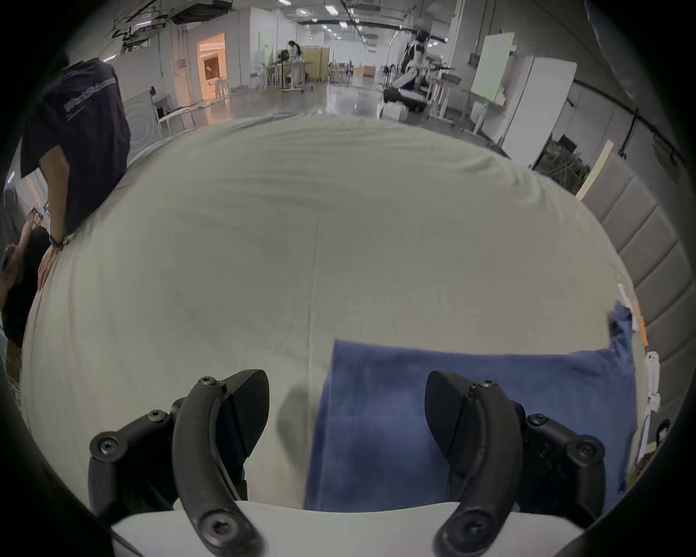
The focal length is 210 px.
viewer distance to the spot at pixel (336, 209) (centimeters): 20.5
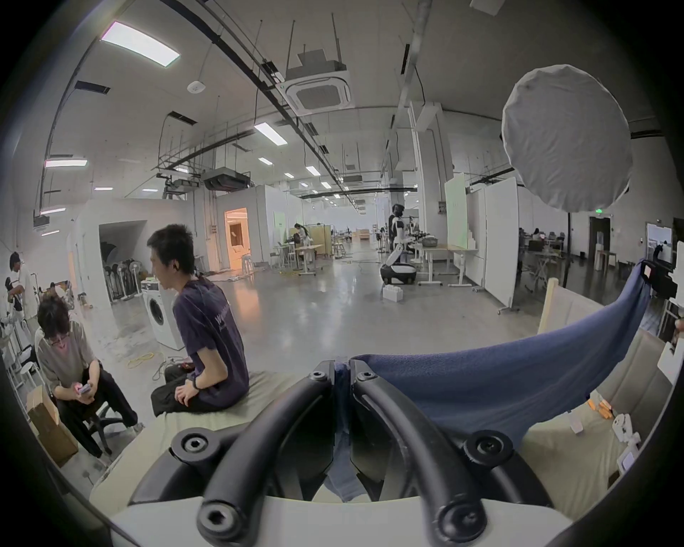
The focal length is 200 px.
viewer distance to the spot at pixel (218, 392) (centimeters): 63.6
